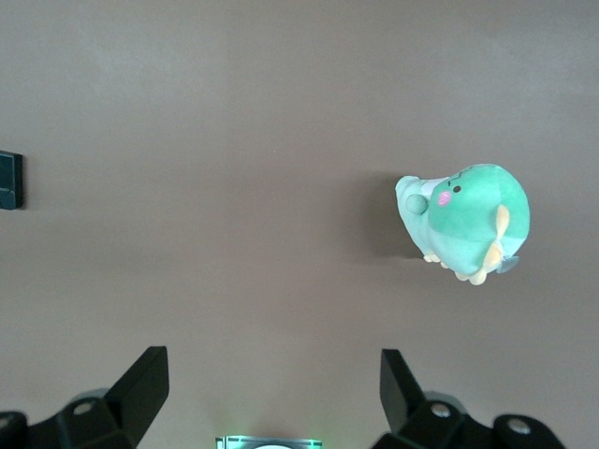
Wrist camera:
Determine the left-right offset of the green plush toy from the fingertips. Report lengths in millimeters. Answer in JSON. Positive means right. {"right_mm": 186}
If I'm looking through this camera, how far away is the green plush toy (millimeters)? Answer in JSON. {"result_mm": 378}
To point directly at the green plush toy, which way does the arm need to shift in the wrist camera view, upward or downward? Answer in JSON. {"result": "up"}
